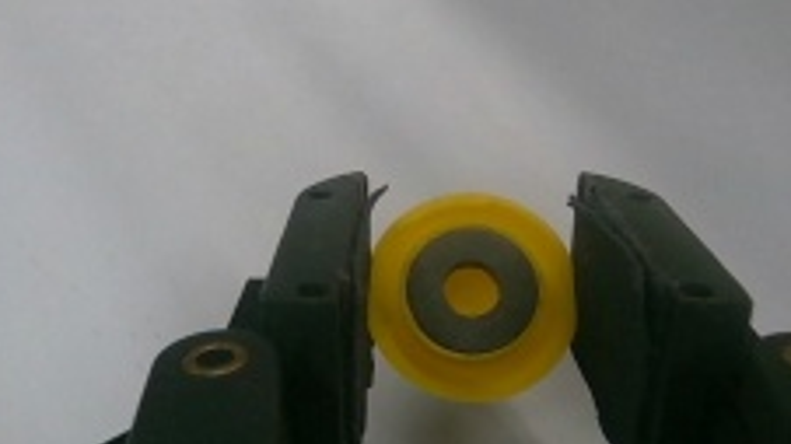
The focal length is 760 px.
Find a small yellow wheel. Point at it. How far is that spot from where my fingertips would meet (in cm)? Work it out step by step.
Where the fingertips would meet: pixel (471, 264), depth ≈ 11.2 cm
Small yellow wheel: pixel (470, 309), depth ≈ 8.9 cm
Forward = object depth − fingertip depth = 8.9 − 11.2 = -2.3 cm
Right of the fingertips ≈ -0.2 cm
Down from the fingertips ≈ 0.4 cm
Distance = √(forward² + right² + down²) = √((-2.3)² + (-0.2)² + 0.4²) = 2.3 cm
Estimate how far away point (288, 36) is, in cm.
16.8
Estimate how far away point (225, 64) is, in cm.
16.3
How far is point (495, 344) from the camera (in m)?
0.088
